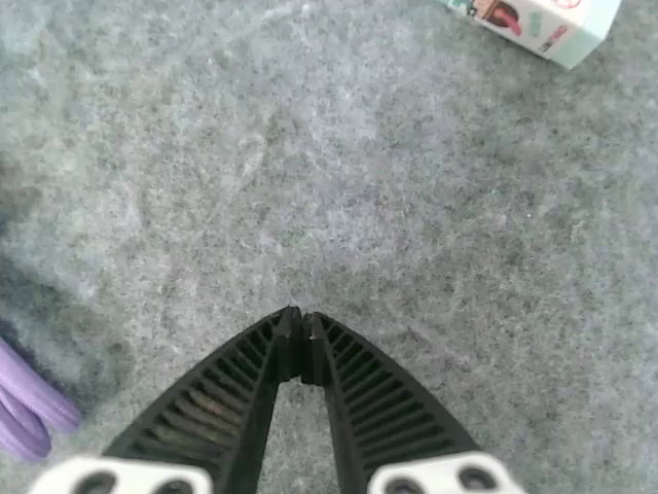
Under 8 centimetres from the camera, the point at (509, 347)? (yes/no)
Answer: No
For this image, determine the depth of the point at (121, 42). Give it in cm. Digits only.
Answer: 13.5
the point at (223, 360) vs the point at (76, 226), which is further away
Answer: point at (76, 226)
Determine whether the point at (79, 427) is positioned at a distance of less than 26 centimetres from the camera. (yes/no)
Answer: Yes
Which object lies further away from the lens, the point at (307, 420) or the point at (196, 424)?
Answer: point at (307, 420)
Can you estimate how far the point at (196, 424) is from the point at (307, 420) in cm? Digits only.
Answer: 5.4
